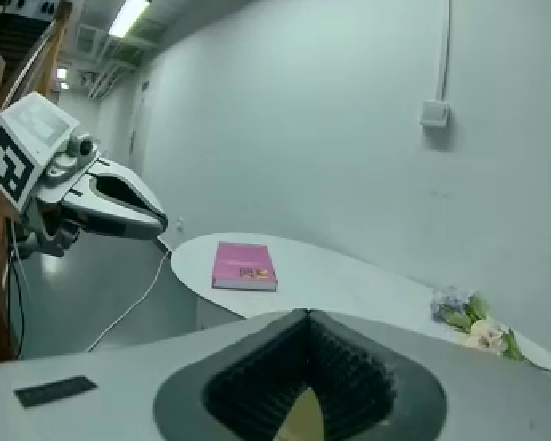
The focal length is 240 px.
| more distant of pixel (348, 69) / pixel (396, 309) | pixel (348, 69) |
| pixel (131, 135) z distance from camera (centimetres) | 340 |
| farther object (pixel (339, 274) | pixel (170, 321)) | pixel (170, 321) |
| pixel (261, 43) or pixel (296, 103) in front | pixel (296, 103) |
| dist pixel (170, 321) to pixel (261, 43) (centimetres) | 174 |
